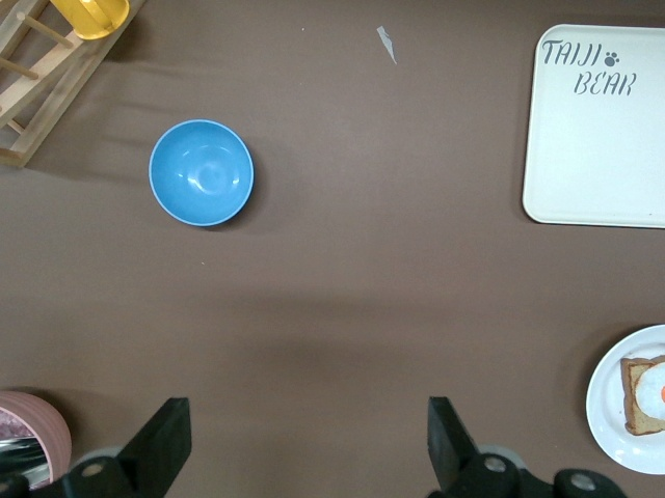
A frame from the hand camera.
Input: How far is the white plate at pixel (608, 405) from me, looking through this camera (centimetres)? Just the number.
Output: 58.3
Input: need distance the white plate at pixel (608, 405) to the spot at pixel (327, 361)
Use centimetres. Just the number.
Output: 41.5
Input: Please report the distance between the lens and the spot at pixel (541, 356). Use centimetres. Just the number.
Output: 58.7
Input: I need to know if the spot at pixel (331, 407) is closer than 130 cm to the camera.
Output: Yes
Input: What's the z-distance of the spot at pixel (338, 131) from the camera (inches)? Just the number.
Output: 21.9
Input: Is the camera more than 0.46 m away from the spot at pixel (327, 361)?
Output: Yes
